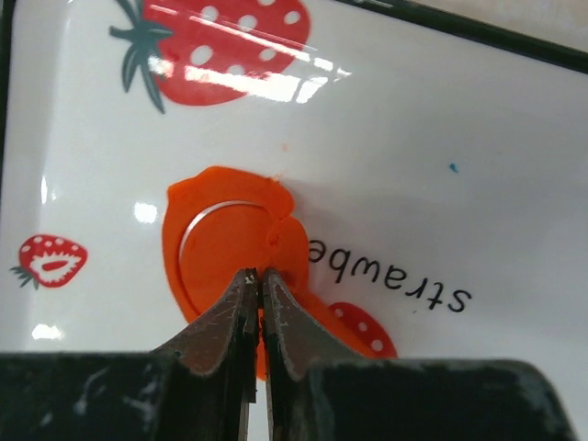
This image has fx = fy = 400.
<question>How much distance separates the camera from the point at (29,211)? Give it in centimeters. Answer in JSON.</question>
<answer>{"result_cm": 19.8}</answer>
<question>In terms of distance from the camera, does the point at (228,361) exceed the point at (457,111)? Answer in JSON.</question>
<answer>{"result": false}</answer>
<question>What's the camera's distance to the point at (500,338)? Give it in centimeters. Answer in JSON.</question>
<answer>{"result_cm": 18.3}</answer>
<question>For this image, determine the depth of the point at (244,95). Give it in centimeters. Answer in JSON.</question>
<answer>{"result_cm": 17.0}</answer>
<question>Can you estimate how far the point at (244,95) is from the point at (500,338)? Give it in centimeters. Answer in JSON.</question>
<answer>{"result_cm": 15.7}</answer>
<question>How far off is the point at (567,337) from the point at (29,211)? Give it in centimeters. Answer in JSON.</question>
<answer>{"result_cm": 26.4}</answer>
